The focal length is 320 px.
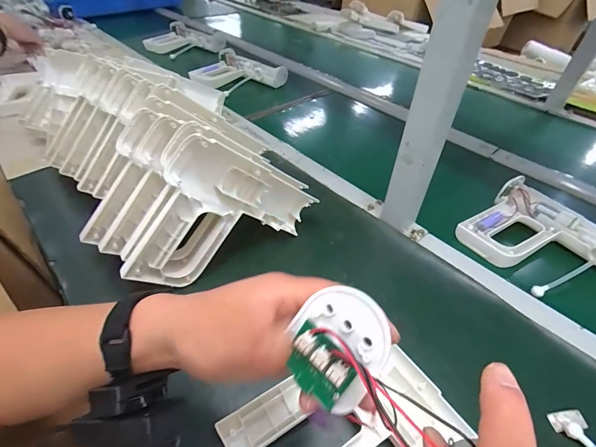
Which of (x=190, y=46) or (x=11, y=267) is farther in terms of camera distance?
(x=190, y=46)

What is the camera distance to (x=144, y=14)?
1421 mm

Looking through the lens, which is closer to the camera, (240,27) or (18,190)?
(18,190)

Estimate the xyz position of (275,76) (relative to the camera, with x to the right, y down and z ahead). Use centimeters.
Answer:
(-6.2, -40.7, 89.5)

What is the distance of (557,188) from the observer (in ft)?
2.04

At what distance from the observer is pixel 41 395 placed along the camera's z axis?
0.23m

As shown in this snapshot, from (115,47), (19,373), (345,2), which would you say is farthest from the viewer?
(345,2)

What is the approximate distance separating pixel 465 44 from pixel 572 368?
0.36 meters

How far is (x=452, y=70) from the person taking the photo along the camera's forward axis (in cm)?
34.0

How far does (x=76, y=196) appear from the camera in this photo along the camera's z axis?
52.8 cm

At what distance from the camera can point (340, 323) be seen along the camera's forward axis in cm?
16.2

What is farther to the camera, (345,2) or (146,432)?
(345,2)

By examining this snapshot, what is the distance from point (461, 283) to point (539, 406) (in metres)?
0.15

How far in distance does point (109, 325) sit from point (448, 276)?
397mm

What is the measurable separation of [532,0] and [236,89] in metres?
2.37

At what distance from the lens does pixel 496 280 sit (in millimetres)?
427

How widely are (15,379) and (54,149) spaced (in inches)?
16.62

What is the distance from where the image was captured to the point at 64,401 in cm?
22.4

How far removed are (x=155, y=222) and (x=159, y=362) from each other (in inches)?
7.40

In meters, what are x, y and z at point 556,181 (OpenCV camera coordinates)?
(0.496, -0.082, 0.621)

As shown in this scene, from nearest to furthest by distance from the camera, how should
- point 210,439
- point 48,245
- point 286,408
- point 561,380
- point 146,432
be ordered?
point 146,432 → point 210,439 → point 286,408 → point 561,380 → point 48,245

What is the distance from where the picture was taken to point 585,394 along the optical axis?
334 mm

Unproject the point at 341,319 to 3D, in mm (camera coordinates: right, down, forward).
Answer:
(22, 48, 162)
